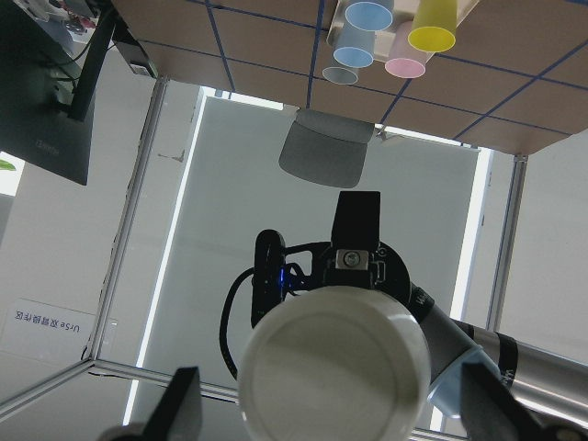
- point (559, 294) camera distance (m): 2.446
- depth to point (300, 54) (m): 1.029
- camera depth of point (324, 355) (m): 0.156
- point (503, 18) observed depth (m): 0.743
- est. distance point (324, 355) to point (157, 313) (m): 2.474
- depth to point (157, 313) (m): 2.446
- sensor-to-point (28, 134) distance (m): 0.992
